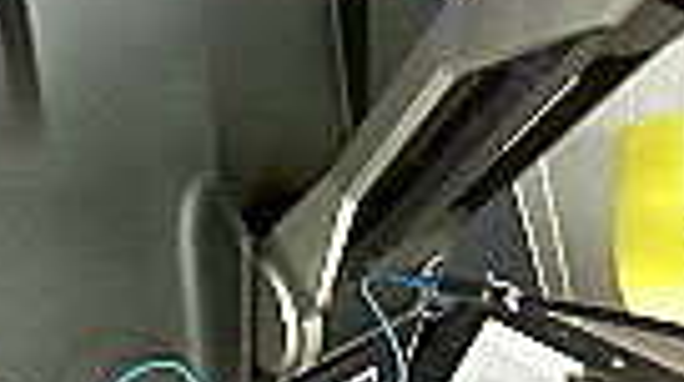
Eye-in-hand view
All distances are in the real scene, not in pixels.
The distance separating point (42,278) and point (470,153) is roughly 12 inches.
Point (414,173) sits 12 inches from the camera.
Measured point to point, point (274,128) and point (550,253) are 57 inches apart.
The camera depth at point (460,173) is 11 inches.
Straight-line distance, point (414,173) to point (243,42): 9 inches.
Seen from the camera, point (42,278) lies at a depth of 12 inches.
